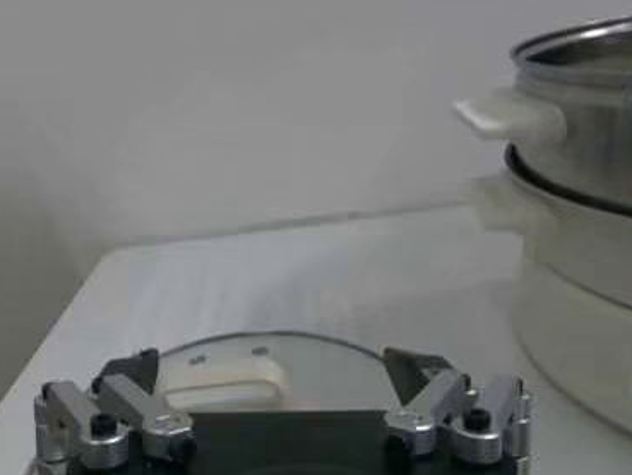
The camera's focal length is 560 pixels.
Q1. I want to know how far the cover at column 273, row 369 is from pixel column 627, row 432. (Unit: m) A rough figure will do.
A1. 0.22 m

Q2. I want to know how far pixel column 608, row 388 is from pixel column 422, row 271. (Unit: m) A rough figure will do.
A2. 0.25 m

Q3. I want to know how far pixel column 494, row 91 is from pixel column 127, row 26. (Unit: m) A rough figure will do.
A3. 0.44 m

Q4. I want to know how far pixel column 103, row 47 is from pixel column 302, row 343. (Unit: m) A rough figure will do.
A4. 0.43 m

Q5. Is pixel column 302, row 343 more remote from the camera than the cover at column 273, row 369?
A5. yes

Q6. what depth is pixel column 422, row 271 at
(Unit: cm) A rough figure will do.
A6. 59 cm

